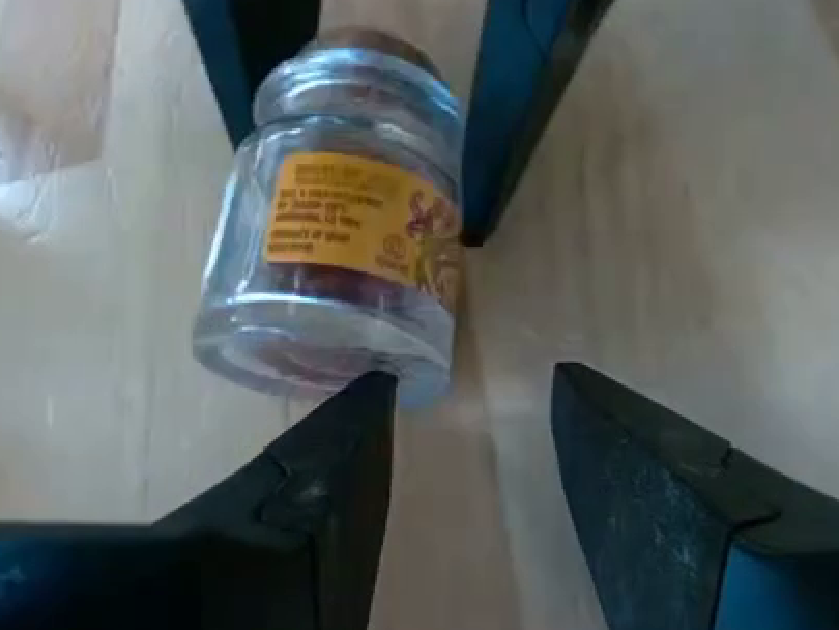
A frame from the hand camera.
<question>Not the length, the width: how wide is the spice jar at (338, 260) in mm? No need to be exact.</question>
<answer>38</answer>
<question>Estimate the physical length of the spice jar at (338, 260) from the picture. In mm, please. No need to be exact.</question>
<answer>62</answer>
